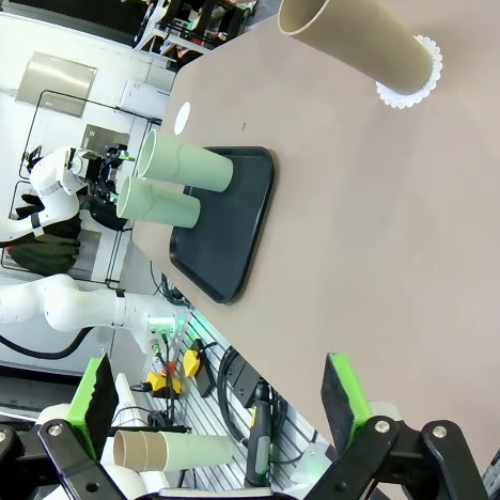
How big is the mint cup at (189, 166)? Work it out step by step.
Physical size ≈ 17.1 cm
Edge pixels: (141, 151), (230, 179)
Size in the image = √((230 − 141)² + (179 − 151)²) = 93 px
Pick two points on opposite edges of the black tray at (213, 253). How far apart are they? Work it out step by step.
Physical size ≈ 26.3 cm
Edge pixels: (200, 287), (240, 147)
Size in the image = √((240 − 200)² + (287 − 147)²) = 146 px
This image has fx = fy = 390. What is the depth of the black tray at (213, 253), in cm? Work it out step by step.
Distance from the camera = focal length × physical size ÷ size in the image = 390 × 26.3 ÷ 146 = 70.3 cm
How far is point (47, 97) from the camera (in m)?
3.840
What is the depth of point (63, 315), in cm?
97.2
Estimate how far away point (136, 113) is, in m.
4.208
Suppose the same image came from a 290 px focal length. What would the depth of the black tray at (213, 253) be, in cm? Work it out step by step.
Distance from the camera = focal length × physical size ÷ size in the image = 290 × 26.3 ÷ 146 = 52.2 cm
